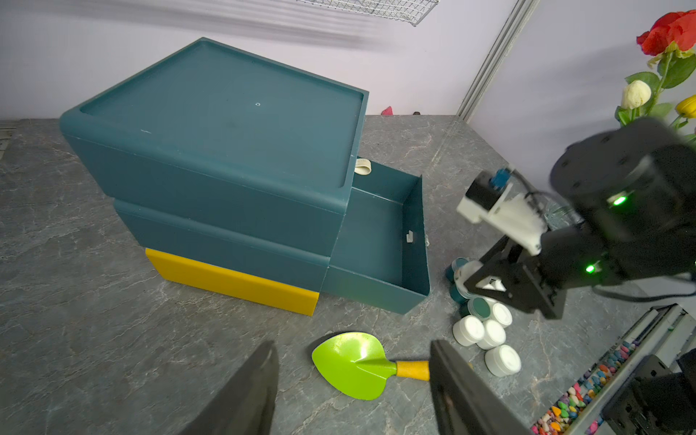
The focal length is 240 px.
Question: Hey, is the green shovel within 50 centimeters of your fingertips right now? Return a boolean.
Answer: true

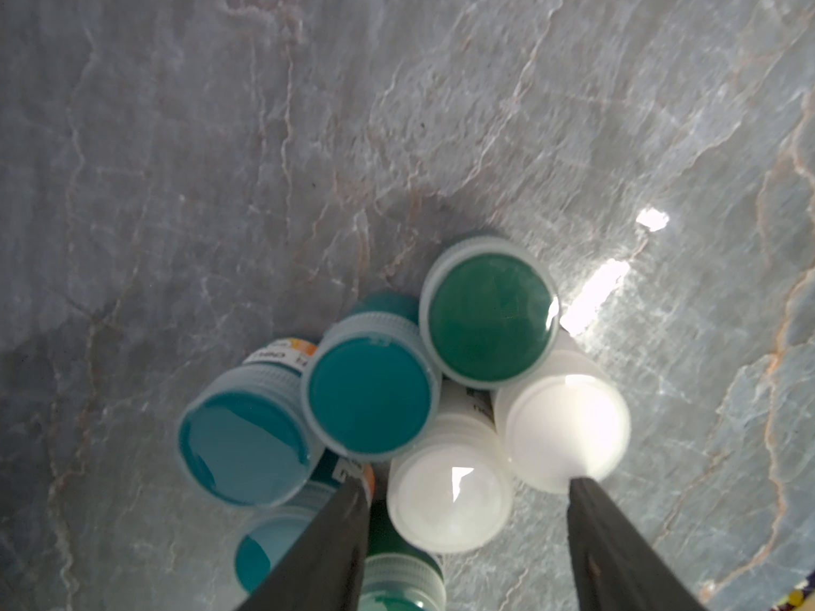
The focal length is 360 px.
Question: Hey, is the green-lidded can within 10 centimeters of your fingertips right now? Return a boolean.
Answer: true

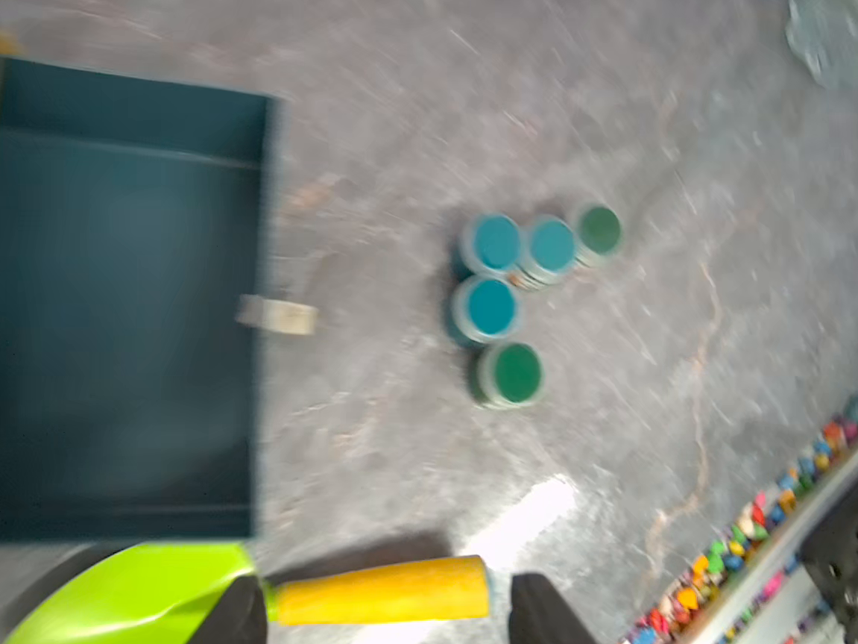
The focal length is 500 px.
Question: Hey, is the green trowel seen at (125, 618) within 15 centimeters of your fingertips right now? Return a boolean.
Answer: false

